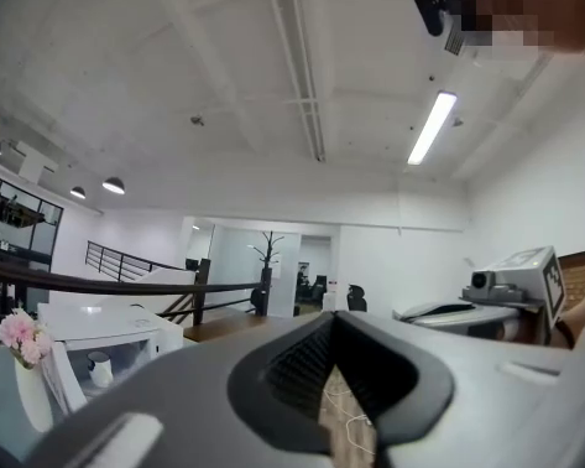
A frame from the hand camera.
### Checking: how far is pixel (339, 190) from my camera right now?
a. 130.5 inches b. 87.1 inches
a.

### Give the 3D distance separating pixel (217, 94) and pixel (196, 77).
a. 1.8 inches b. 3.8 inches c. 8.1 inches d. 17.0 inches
d.

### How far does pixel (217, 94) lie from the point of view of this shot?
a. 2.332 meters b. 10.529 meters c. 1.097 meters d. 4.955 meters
a.

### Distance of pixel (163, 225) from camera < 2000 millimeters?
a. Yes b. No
b.

